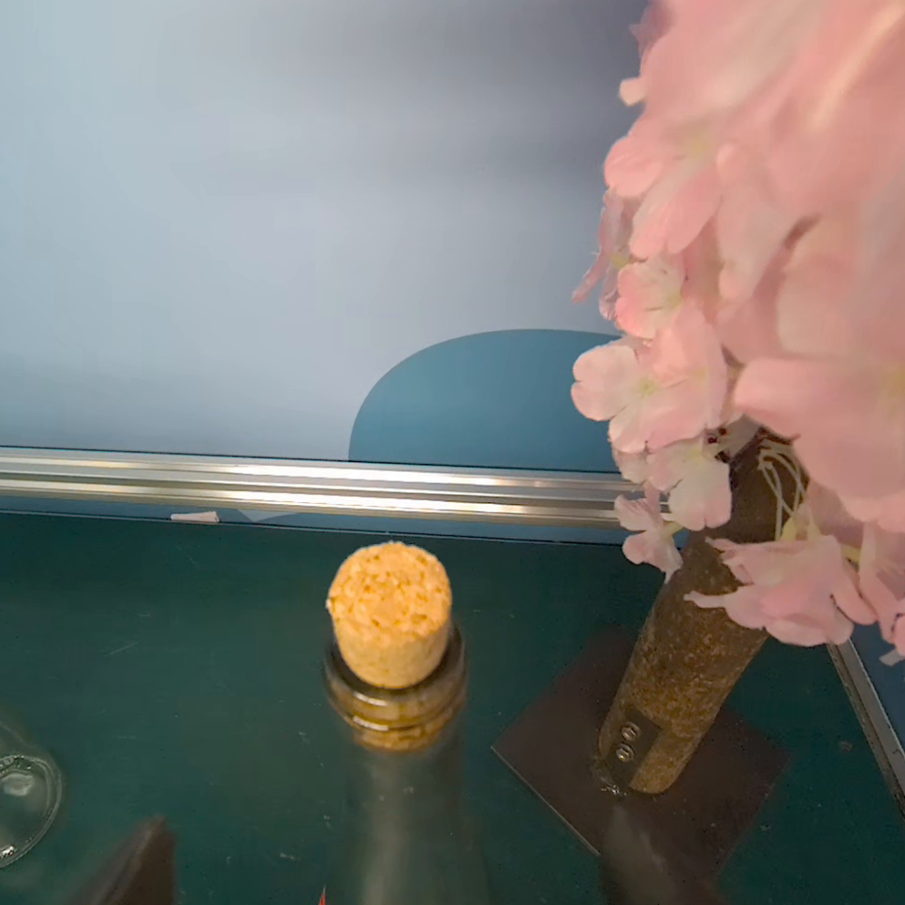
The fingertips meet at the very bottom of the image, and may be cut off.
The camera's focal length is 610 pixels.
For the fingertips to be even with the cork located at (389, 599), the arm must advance 25 mm.
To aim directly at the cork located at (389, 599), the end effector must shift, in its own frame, up.
